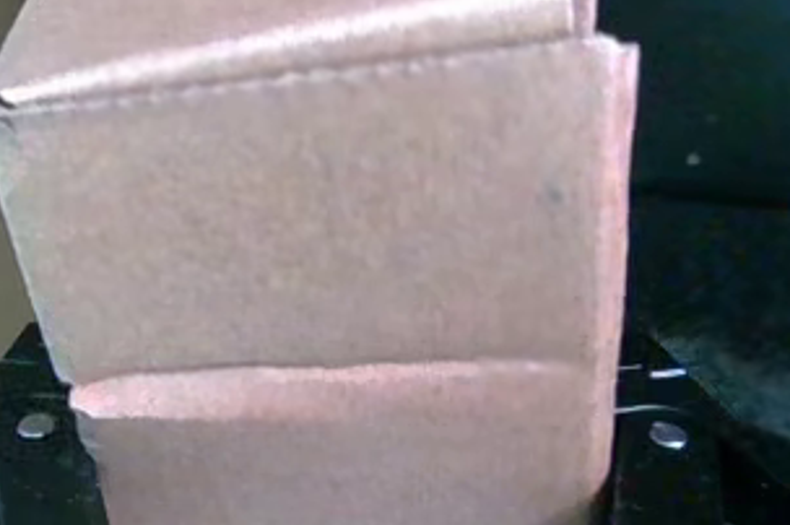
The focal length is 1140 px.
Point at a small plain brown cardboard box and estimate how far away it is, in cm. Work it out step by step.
Location: (297, 123)
Opposite edges: (6, 220), (624, 220)
Span in the image = 624 − 6 = 618 px
True span ≈ 6.1 cm
Distance = focal length × true span ÷ span in the image = 1140 × 6.1 ÷ 618 = 11.3 cm
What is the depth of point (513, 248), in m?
0.11
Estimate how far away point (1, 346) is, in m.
0.26
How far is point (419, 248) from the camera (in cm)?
11.1
